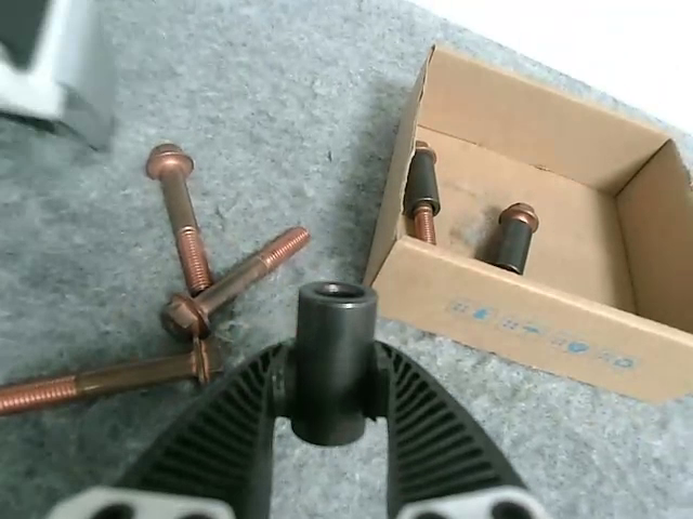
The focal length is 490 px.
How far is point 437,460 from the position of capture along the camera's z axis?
0.085 metres

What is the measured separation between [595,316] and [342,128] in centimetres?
17.1

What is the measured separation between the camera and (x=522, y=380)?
0.219 metres

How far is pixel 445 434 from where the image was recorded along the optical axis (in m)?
0.093

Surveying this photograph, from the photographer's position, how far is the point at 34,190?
203 mm

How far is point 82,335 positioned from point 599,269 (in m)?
0.254

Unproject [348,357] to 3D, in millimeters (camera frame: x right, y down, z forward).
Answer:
(-3, 23, 113)

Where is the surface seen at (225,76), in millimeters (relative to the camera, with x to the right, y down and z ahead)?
(-77, -106, 281)

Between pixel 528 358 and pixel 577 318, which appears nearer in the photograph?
pixel 577 318

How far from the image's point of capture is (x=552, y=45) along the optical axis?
0.394 meters

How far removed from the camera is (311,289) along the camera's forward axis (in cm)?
11.9

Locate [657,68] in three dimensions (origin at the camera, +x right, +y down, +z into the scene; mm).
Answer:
(234, -150, 382)

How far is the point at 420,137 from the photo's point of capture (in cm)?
29.7

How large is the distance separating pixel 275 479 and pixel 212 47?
246mm

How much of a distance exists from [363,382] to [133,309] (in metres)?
0.112

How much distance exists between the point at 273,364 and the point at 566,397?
159mm

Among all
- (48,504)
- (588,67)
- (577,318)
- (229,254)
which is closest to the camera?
(48,504)

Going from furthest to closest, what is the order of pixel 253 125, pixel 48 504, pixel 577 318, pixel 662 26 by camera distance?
pixel 662 26, pixel 253 125, pixel 577 318, pixel 48 504

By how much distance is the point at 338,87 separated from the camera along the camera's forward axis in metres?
0.306

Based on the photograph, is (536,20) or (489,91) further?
(536,20)

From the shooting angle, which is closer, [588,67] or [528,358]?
[528,358]

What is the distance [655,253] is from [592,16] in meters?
0.210

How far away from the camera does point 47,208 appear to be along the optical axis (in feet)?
0.657
